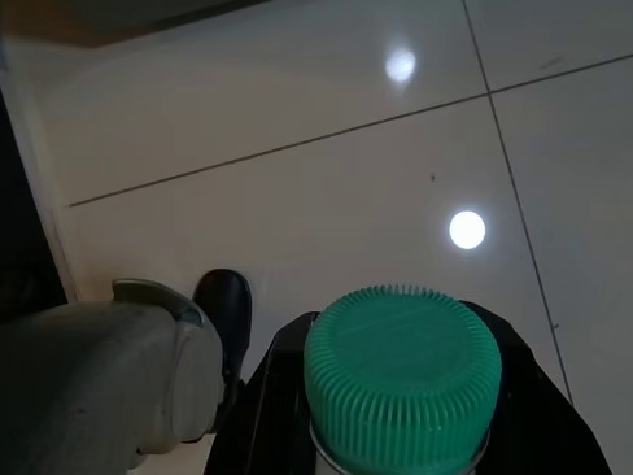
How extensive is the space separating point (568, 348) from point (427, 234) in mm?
232

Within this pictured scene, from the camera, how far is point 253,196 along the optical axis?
2.114 ft

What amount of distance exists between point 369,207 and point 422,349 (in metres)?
0.579

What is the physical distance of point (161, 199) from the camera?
64.6cm

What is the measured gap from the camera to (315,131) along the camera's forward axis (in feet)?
2.107

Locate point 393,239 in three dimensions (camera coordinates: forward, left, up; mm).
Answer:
(646, -96, -2)

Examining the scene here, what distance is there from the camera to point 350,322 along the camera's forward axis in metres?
0.075

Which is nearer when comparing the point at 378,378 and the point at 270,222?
the point at 378,378

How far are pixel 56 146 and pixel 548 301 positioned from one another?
63.3cm

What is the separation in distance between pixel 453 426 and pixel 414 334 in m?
0.013

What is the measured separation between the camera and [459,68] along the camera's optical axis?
640 mm

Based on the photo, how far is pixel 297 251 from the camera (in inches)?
25.43

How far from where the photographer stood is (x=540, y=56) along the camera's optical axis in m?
0.639

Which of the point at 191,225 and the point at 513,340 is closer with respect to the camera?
the point at 513,340

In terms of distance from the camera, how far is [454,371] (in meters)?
0.067

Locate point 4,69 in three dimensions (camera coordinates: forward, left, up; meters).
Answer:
(0.644, 0.373, 0.201)

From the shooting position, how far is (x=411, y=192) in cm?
64.4

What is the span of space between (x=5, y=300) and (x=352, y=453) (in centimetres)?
69.0

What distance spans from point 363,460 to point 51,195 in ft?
2.187

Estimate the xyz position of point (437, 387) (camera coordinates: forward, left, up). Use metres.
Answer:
(0.066, -0.015, -0.019)

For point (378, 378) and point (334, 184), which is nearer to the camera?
point (378, 378)
